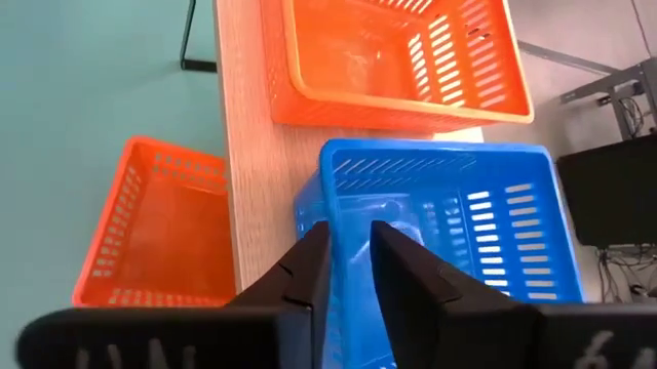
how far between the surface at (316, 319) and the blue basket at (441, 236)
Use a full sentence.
The direct distance between the surface at (316, 319) and the blue basket at (441, 236) works out to 15.5 cm.
